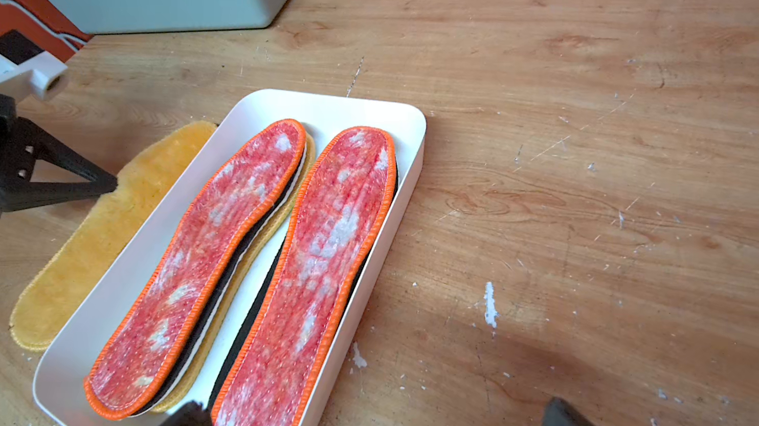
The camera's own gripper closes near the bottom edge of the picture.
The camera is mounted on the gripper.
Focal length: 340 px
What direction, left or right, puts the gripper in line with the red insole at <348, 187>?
Should be left.
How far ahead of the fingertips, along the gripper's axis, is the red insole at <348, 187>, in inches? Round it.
Roughly 7 inches.
